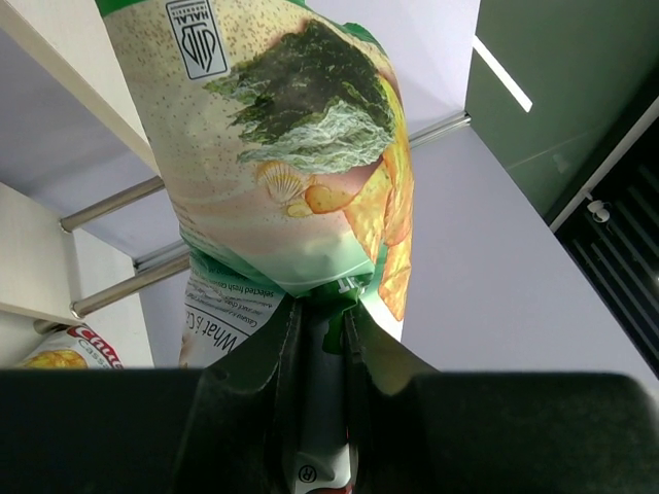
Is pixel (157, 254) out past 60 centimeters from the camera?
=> yes
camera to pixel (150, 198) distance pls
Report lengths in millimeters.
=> It's 864 millimeters away.
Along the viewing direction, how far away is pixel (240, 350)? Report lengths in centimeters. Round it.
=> 9 centimeters.
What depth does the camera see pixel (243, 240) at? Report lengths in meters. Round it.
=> Looks like 0.12 meters.
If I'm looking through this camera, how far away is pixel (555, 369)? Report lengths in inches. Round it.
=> Maybe 32 inches.
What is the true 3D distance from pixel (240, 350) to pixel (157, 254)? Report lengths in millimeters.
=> Around 1051 millimeters.
